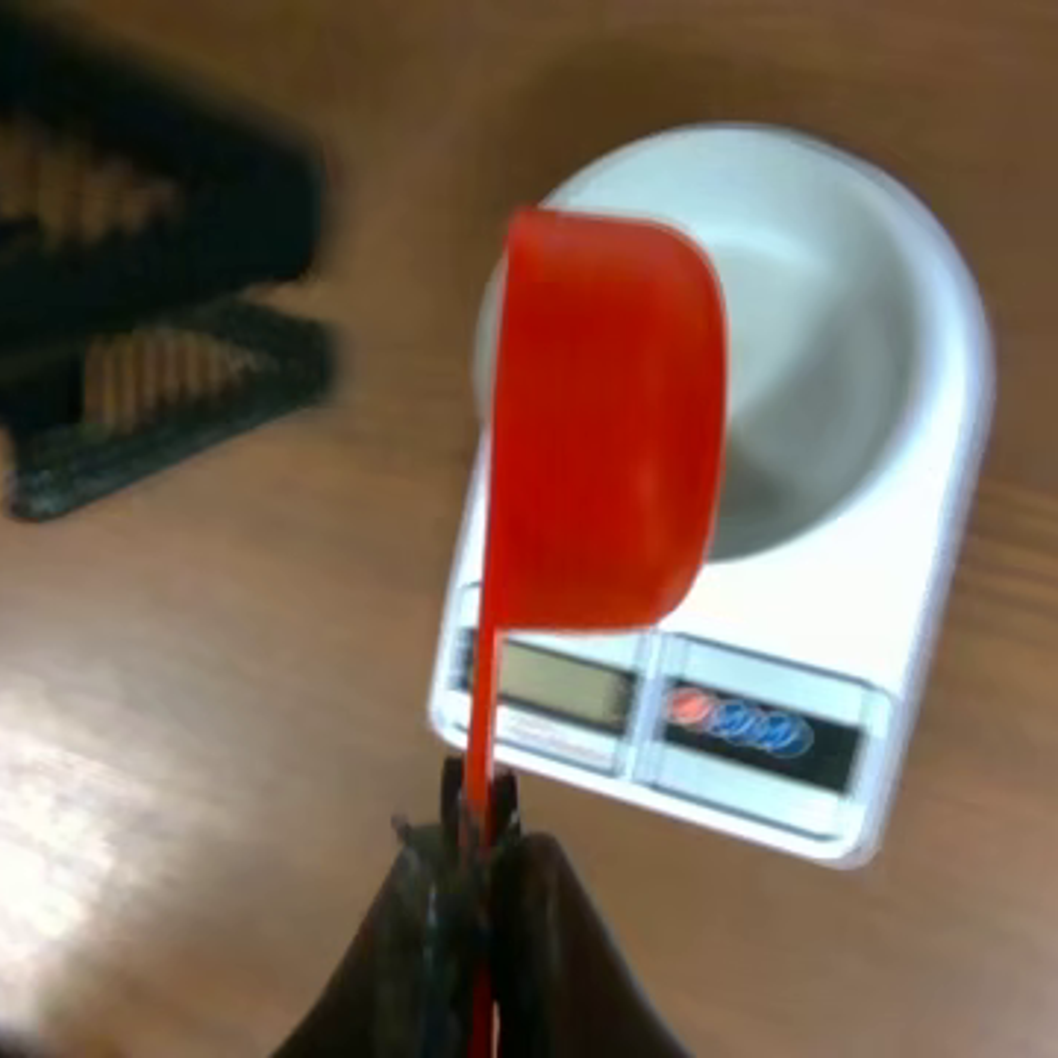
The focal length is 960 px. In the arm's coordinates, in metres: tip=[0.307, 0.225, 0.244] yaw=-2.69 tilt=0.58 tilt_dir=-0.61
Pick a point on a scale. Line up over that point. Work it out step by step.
Scale: at (727, 718)
Where the gripper would land: (716, 678)
Gap right in the image ~ 0.004 m
Gap up in the image ~ -0.013 m
Image right, in the arm's axes = (cos(yaw), sin(yaw)) = (cos(-2.69), sin(-2.69)) = (-0.900, -0.436)
Image up, in the arm's axes = (-sin(yaw), cos(yaw)) = (0.436, -0.900)
Move = gap right * image right + gap up * image up = 0.004 * (-0.900, -0.436) + (-0.013) * (0.436, -0.900) = (-0.009, 0.010) m
Goal = tip + move = (0.307, 0.225) + (-0.009, 0.010) = (0.298, 0.235) m
Distance to move = sqrt((-0.009)**2 + 0.010**2) = 0.013 m
Lined up before the move (within 0.02 m)? 0.013 < 0.02, so yes
